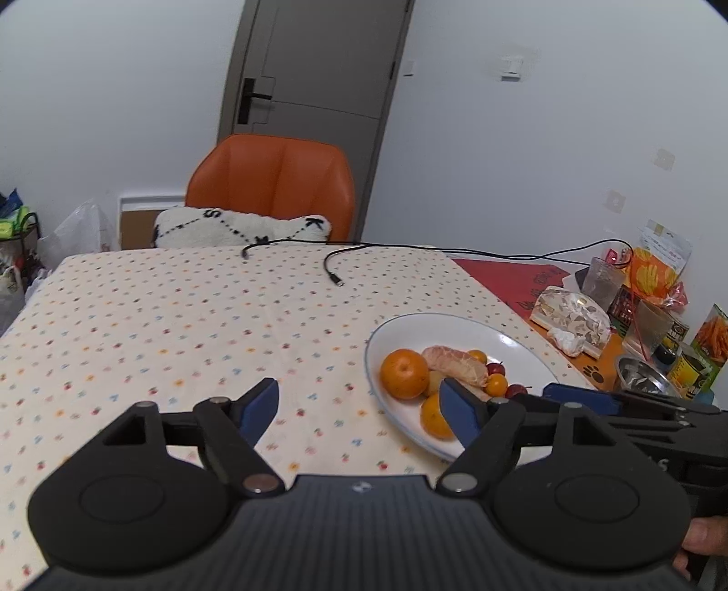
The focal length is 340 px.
Range to point x=366, y=335, in mm? Number only.
Answer: 382
How far is point x=506, y=337 to point x=483, y=149, in mm? Number only.
Answer: 1034
At which pixel can you see the dotted tablecloth, and how far away, in mm?
Answer: x=182, y=318, 336 millimetres
Seen from the camera, which is farther off, point x=598, y=347 or the orange chair?
Answer: orange chair
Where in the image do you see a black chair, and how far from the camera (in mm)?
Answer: Not found.
